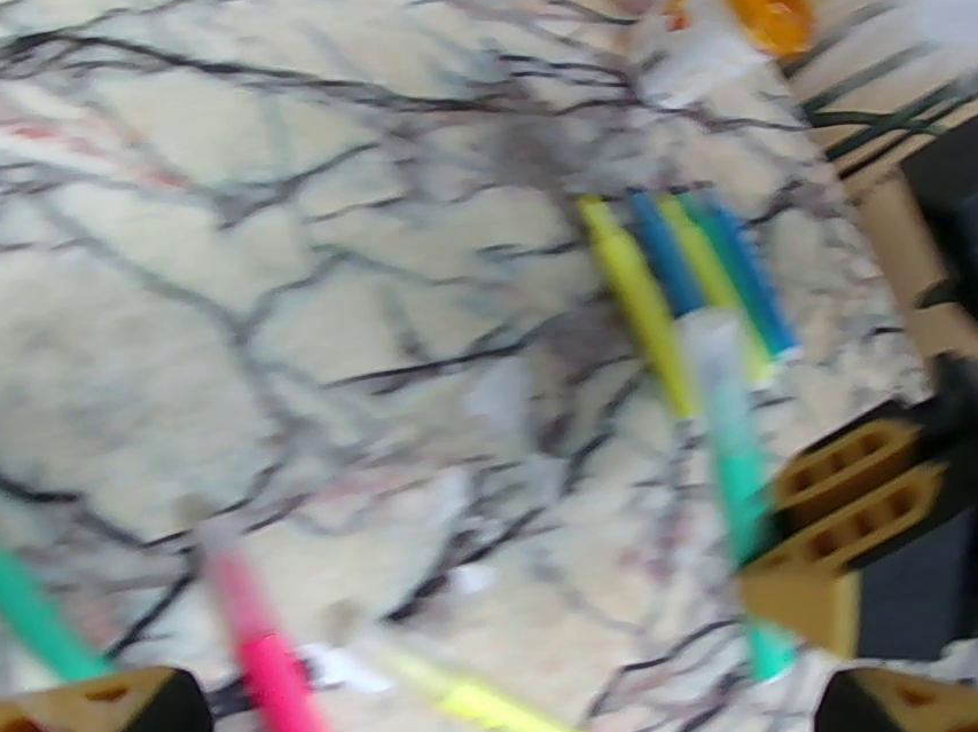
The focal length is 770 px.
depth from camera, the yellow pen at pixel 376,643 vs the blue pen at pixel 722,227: closer
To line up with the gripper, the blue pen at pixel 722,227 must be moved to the left in this image.
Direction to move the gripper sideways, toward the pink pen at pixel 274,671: left.
